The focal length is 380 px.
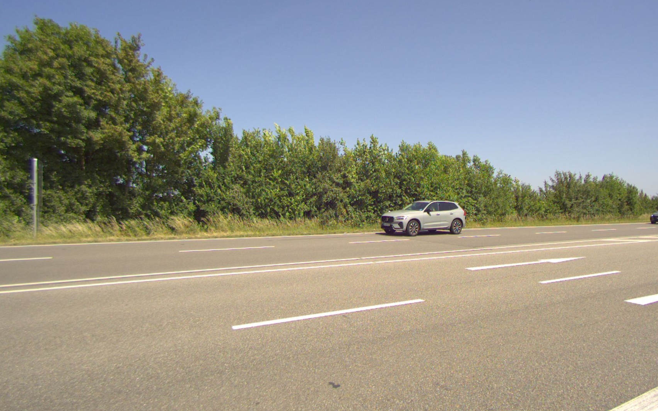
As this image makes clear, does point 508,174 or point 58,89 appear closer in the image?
point 58,89

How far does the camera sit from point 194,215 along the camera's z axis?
20336 mm

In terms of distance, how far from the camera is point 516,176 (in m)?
33.7

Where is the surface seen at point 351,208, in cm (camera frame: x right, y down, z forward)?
(142, 17, 2395)

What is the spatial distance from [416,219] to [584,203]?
2821cm

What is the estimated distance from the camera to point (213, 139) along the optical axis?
65.5 feet

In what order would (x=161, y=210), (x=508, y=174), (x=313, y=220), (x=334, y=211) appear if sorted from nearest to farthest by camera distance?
(x=161, y=210), (x=313, y=220), (x=334, y=211), (x=508, y=174)

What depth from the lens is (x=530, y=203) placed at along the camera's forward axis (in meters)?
32.5

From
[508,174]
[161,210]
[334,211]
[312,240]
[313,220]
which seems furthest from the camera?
[508,174]

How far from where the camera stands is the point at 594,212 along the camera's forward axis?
36.4m

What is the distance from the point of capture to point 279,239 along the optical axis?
14.7 metres

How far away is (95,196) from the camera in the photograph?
17454 mm

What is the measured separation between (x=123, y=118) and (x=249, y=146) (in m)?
6.36

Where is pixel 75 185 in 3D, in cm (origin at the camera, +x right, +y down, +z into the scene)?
(-1106, -84, 1714)

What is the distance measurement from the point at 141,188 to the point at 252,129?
708cm

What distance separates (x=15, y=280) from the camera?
280 inches

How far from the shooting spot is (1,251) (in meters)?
10.6

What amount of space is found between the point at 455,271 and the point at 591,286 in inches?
97.0

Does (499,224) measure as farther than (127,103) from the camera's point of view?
Yes

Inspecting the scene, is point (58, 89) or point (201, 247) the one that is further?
point (58, 89)

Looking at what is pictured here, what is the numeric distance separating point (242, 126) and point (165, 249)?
43.7 feet

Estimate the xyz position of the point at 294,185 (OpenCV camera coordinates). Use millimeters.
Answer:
(-2008, -1155, 22811)

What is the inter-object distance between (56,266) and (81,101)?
1228 centimetres
